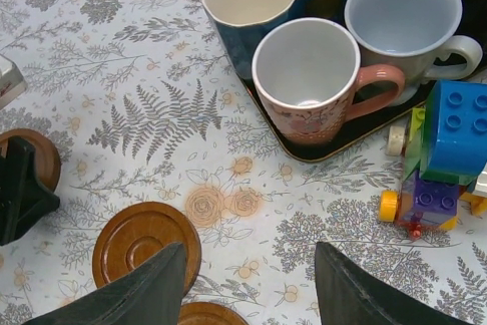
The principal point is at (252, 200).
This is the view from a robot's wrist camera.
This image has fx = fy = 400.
Operator: Tell me the x, y, z offset in inches from the gripper's fingertips to the pink cup, along camera axes x forward, y left, z up.
Robot: (7.3, -1.9, 4.9)
